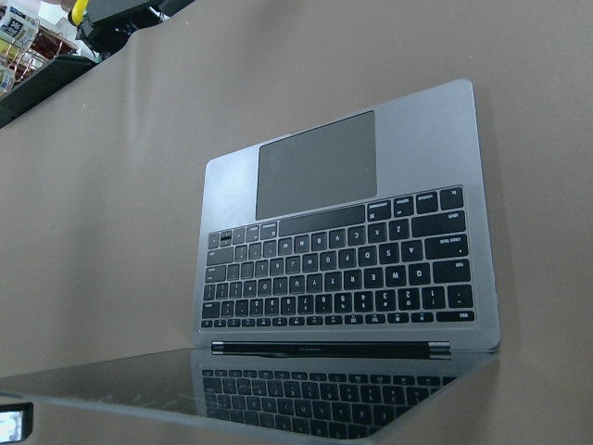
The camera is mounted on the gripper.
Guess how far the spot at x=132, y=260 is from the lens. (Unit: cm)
It's about 56.6 cm away.
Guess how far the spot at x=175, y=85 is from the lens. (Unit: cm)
It's about 61.2 cm away.
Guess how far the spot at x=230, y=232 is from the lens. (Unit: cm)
It's about 45.9 cm away.
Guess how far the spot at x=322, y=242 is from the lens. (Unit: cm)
It's about 38.6 cm away.
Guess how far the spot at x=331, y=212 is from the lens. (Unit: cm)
It's about 38.9 cm away.
